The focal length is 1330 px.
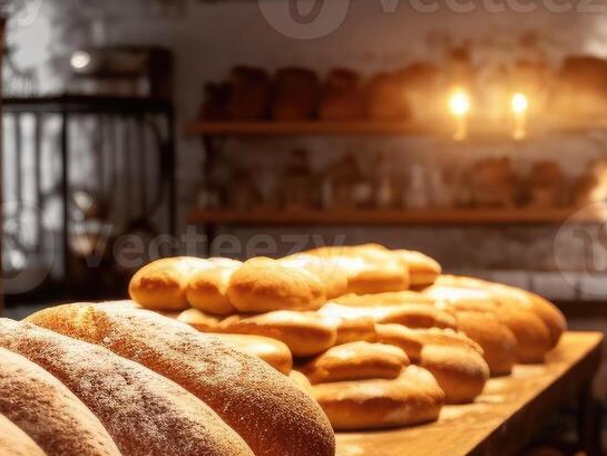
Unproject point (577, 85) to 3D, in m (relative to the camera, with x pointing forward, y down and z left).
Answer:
(6.27, -0.67, -1.29)

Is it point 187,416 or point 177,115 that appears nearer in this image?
point 187,416

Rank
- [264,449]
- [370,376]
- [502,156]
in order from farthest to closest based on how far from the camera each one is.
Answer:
[502,156] > [370,376] > [264,449]

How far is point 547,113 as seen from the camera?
6.32m

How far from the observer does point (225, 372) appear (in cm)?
153

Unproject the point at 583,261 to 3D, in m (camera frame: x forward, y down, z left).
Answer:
(6.60, 0.17, -1.40)

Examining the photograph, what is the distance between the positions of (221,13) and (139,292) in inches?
200

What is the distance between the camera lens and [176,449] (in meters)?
1.25

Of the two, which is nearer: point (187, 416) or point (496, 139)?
point (187, 416)

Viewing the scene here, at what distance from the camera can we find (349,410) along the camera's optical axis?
2029 millimetres

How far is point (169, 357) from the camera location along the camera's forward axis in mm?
1538

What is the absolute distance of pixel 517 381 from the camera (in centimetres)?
269

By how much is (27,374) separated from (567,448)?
2.59 m

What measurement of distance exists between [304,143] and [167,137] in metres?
0.77

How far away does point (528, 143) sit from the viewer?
6726 mm

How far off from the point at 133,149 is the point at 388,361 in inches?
213

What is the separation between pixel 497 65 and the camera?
22.1 ft

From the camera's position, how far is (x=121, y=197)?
7.40m

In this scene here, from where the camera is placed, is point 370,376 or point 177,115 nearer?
point 370,376

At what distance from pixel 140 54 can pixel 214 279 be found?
5.07 meters

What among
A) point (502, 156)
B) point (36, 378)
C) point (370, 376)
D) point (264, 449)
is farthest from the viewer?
point (502, 156)

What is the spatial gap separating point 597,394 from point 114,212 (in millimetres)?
2855

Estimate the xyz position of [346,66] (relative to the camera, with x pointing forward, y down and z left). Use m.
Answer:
(7.03, -0.84, -0.23)
